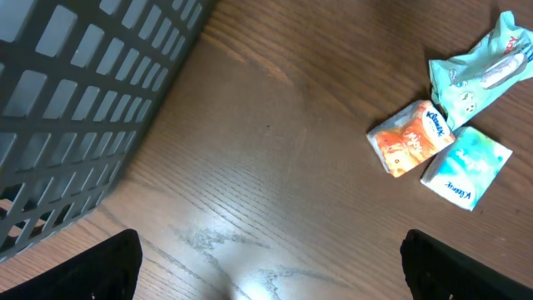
<question>Does the teal Kleenex pack near (465, 167) lie on the left-hand or right-hand side of the gripper? Format: JSON</question>
<answer>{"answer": "right"}</answer>
<question>How far the fingers are from the orange packet? Answer in millimeters. Format: JSON</question>
<answer>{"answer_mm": 234}</answer>
<question>What's the approach distance from the fingertips to the teal Kleenex pack near (465, 167)? Answer in millimeters. Format: JSON</question>
<answer>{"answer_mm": 167}</answer>
